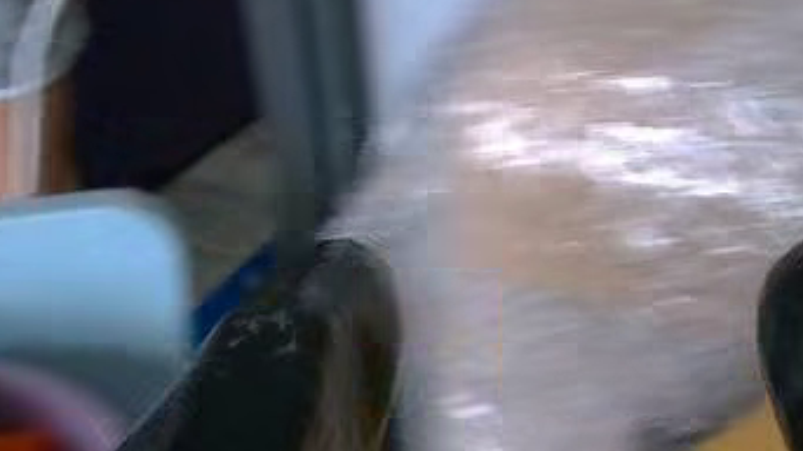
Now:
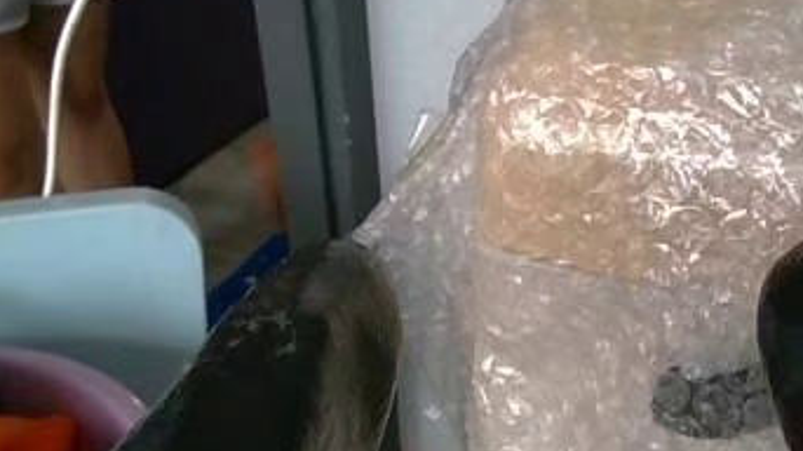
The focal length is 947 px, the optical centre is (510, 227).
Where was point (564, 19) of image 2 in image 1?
[540, 18]
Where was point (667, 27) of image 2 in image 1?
[652, 27]
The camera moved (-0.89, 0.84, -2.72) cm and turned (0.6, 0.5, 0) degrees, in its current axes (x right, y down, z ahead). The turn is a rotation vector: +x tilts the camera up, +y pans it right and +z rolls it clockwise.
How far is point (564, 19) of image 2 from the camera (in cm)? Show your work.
Match in image 1: (540, 18)
Lens distortion: small
Corrected for the turn = (540, 18) rotated by (-0.6, -0.5, 0) degrees = (532, 28)
Shift in x = 532 - 564 = -32 px
Pixels from centre = 532 - 510 = 22 px
Depth = (focal length * move right - pixels from centre * move ahead) / shift = (947 * (-0.89) - 22 * (-2.72)) / (-32) = (-842.83 - (-59.84)) / (-32) = -782.99 / (-32) = 24.5 cm
